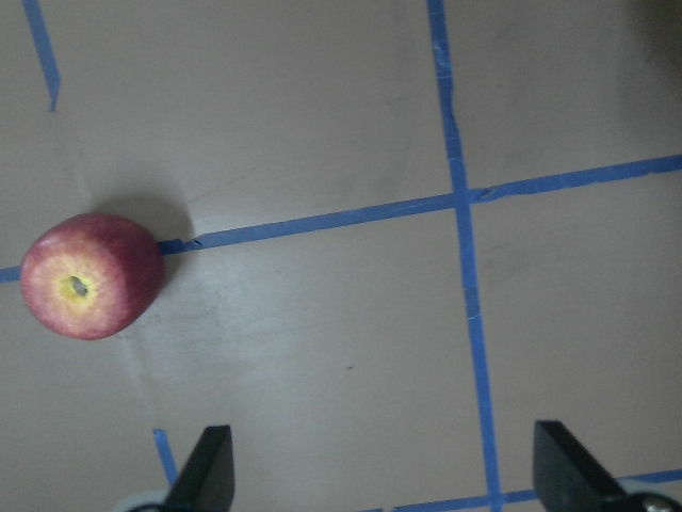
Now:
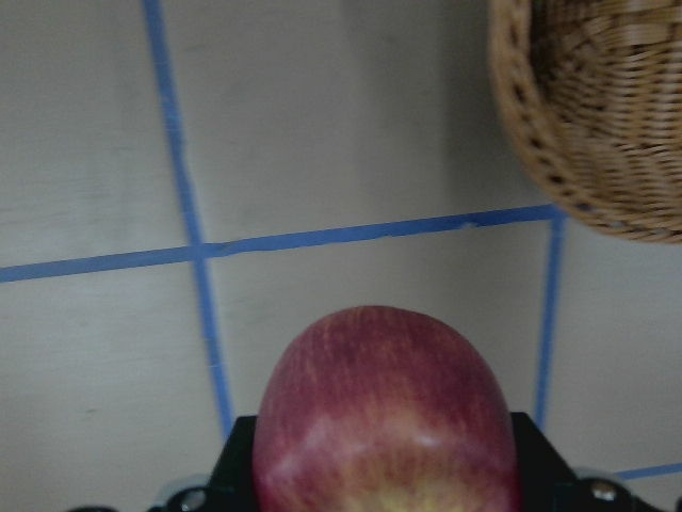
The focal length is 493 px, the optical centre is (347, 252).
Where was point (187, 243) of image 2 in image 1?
[451, 190]
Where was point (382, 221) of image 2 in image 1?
[646, 155]
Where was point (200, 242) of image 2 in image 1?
[465, 188]
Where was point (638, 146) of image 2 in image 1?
out of view
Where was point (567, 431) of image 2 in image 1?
out of view
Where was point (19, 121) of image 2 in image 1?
[309, 80]
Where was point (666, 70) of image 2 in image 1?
out of view
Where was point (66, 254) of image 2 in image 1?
[339, 207]
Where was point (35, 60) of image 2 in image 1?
[329, 22]
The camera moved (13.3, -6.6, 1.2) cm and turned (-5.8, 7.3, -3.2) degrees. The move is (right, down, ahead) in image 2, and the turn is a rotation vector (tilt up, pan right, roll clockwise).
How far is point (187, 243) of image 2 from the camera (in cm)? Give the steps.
Match in image 1: (451, 190)
Lens distortion: small
Without the rotation = (451, 190) rotated by (5.8, -7.3, 3.2) degrees = (393, 144)
Disparity in x = 393 - 187 = 206 px
Pixels from centre = 393 - 347 = 46 px
Depth = (focal length * move right - pixels from centre * move ahead) / disparity = (493 * 13.3 - 46 * 1.2) / 206 = (6556.9 - 55.2) / 206 = 6501.7 / 206 = 31.6 cm
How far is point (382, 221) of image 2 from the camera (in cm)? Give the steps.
Match in image 1: (646, 155)
Lens distortion: small
Without the rotation = (646, 155) rotated by (5.8, -7.3, 3.2) degrees = (577, 125)
Disparity in x = 577 - 382 = 195 px
Pixels from centre = 577 - 347 = 230 px
Depth = (focal length * move right - pixels from centre * move ahead) / disparity = (493 * 13.3 - 230 * 1.2) / 195 = (6556.9 - 276) / 195 = 6280.9 / 195 = 32.2 cm
